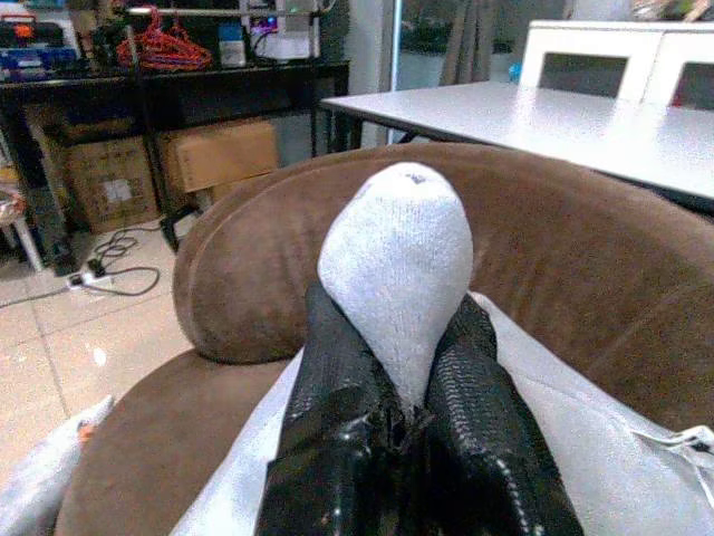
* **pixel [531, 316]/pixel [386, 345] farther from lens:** Pixel [531, 316]
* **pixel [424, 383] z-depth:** 6.5 cm
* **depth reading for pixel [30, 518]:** 56.8 cm
